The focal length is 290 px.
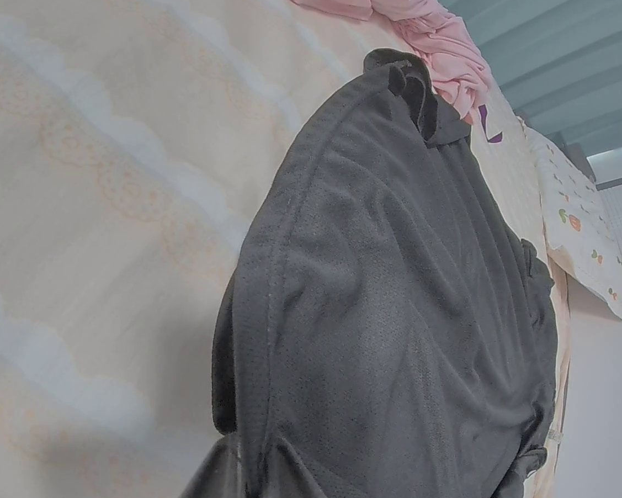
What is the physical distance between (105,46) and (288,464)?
0.171 m

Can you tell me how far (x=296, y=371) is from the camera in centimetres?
10.3

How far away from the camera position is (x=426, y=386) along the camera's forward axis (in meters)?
0.155

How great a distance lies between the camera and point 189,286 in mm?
90

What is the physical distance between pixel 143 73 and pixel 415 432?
22.6 cm

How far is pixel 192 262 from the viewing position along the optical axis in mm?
93

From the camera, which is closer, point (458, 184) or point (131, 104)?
point (131, 104)

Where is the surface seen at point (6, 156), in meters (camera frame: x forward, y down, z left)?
(0.059, -0.035, 0.094)

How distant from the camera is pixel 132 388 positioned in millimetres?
69

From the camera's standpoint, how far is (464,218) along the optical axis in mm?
239

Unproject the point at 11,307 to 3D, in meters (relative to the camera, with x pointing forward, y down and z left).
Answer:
(0.052, 0.014, 0.084)

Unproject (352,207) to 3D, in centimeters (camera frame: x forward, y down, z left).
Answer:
(14.2, -2.0, -2.1)

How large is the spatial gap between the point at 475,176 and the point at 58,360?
0.327 meters

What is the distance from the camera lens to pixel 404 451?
0.444 ft

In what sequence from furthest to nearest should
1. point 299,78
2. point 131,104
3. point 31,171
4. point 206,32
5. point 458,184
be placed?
1. point 458,184
2. point 299,78
3. point 206,32
4. point 131,104
5. point 31,171

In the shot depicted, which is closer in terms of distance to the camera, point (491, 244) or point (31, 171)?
point (31, 171)

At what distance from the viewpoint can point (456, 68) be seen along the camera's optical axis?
31.0 cm

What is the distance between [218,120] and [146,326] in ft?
0.298

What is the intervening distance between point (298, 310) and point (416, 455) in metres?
0.124

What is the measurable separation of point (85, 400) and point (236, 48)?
173mm

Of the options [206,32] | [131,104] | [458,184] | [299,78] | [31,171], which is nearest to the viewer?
[31,171]

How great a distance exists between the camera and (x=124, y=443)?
6.3cm

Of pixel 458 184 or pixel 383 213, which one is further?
pixel 458 184
